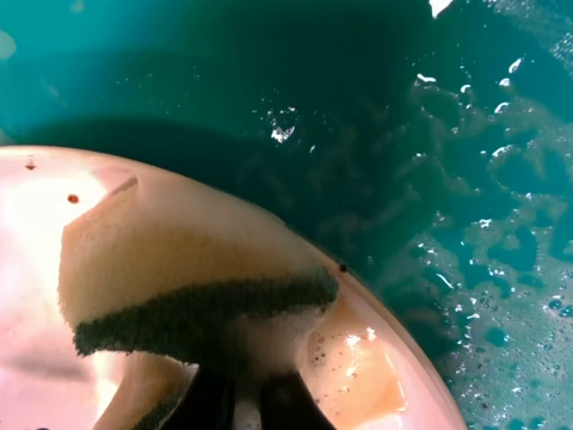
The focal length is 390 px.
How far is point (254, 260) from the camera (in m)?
0.075
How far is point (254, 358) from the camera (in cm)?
7.8
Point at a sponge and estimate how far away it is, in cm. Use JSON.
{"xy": [195, 286], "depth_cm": 7.2}
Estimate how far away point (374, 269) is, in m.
0.090
